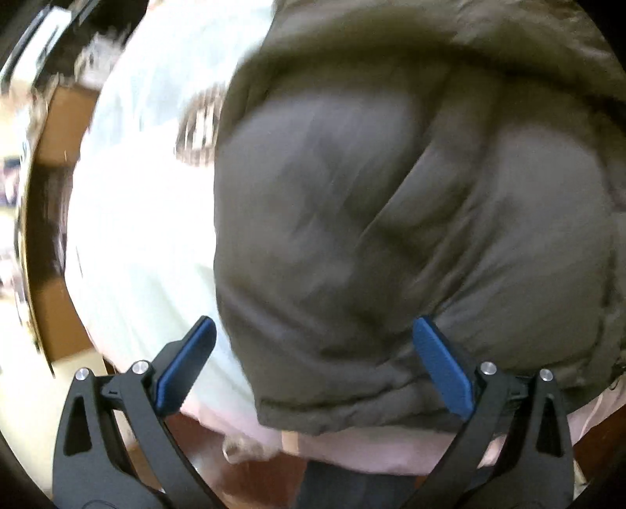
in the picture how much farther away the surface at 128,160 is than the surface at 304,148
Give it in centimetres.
approximately 10.4 centimeters
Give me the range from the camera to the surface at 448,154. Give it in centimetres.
approximately 10.8 centimeters
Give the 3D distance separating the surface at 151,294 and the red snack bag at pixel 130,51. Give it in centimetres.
not visible
